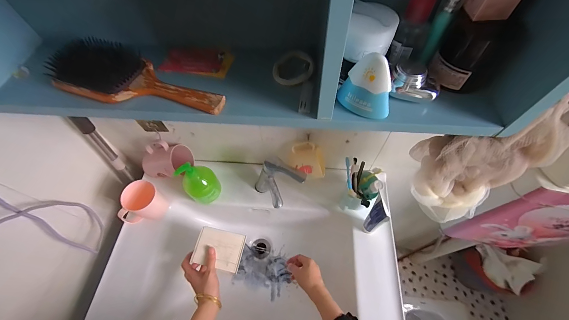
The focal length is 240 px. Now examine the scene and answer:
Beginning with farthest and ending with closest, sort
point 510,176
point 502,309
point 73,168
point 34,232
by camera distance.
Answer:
1. point 502,309
2. point 73,168
3. point 34,232
4. point 510,176

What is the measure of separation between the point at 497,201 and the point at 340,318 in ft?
1.56

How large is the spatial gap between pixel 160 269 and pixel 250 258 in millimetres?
245

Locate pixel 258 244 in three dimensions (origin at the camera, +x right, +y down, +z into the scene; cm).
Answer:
(-8.3, 26.9, 77.7)

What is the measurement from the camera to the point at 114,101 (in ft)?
1.02

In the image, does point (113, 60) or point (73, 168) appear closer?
point (113, 60)

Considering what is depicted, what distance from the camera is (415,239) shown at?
1102mm

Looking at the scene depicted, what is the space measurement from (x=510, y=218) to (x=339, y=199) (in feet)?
1.41

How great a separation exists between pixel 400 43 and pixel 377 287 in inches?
20.53

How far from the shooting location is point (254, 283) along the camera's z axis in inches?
27.81

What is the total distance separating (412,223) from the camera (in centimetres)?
103.3

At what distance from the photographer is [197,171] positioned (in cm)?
59.2

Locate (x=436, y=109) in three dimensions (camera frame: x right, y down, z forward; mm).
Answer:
(194, -65, 311)

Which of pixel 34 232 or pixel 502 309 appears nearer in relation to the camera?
pixel 34 232

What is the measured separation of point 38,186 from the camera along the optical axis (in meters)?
0.55

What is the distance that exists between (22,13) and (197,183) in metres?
0.41

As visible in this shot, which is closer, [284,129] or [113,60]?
[113,60]

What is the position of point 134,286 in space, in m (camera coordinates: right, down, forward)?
(-0.349, 0.295, 0.566)

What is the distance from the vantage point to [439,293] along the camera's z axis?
125.2 cm

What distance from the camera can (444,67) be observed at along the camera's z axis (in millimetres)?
302

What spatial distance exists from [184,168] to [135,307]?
331 mm

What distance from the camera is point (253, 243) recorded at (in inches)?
30.57

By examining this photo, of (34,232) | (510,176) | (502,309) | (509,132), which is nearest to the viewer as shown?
(509,132)
